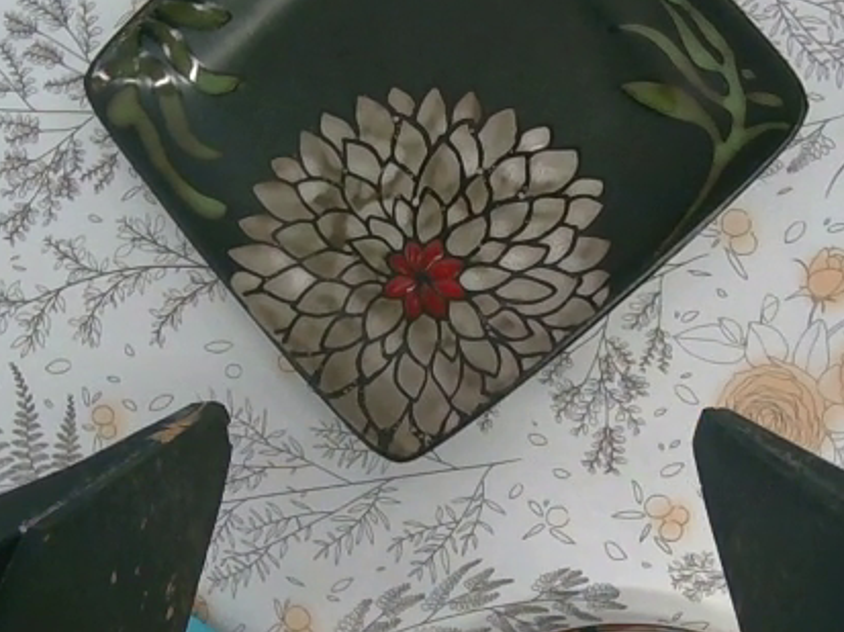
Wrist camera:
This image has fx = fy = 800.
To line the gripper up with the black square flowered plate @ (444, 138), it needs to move 0.8 centimetres to the left.
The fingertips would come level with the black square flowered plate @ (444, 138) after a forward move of 16.0 centimetres.
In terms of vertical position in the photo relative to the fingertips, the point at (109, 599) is further down.
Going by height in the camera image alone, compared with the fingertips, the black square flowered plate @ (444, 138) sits higher.
